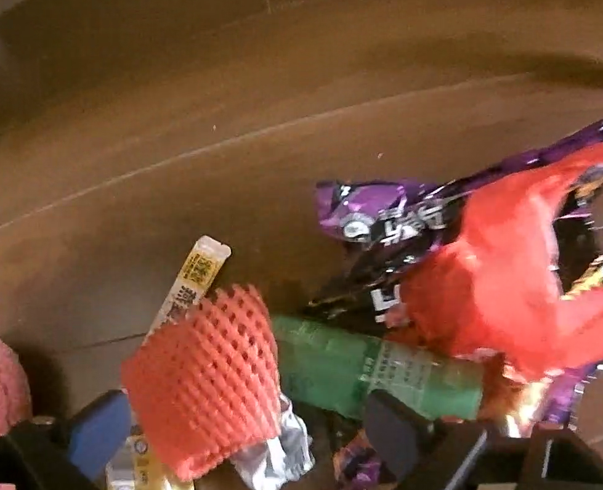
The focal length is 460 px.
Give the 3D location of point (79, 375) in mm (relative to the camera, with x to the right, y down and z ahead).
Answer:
(-188, 109, 346)

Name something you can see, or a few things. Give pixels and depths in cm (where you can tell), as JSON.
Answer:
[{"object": "green bottle", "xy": [373, 369], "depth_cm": 25.4}, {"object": "red bag", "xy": [547, 277], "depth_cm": 18.8}, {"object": "orange foam net", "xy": [208, 378]}, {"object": "crumpled silver wrapper", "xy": [278, 458], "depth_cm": 26.5}]

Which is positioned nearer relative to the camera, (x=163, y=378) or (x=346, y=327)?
(x=163, y=378)

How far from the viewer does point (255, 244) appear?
355mm

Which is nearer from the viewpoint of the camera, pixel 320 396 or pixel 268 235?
pixel 320 396

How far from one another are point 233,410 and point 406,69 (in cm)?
31.4

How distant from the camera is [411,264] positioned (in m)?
0.247

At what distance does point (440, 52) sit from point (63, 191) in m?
0.383

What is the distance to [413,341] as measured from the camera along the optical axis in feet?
0.889

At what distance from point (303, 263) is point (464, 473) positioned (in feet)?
0.903

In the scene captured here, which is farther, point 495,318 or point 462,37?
point 462,37

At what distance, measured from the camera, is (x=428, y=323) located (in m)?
0.263

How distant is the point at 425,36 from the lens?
388 millimetres

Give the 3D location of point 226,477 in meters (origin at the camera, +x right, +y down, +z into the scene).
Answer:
(-0.052, 0.170, 0.302)

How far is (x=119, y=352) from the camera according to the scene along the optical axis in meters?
0.346

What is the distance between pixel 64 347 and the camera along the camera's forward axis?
35.6cm

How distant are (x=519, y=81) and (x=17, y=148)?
0.522 m

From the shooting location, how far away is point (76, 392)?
341 mm
